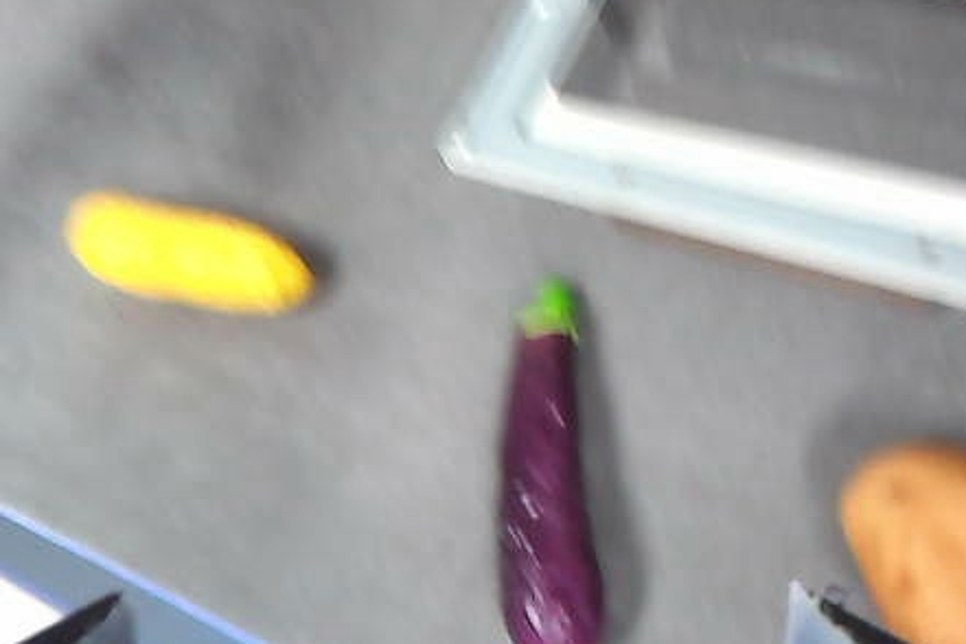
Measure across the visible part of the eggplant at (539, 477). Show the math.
True size ≈ 3.3 cm
Endpoints: (500, 480), (583, 475)
Size in pixels = √((583 - 500)² + (480 - 475)²) = 83 px
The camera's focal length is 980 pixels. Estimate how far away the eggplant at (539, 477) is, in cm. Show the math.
Distance = focal length · true size / size in pixels = 980 · 3.3 / 83 = 39.0 cm
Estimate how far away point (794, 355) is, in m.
0.406
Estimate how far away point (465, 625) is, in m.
0.416
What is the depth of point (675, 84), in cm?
45.9
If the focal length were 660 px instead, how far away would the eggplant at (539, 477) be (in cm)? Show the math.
Distance = focal length · true size / size in pixels = 660 · 3.3 / 83 = 26.2 cm
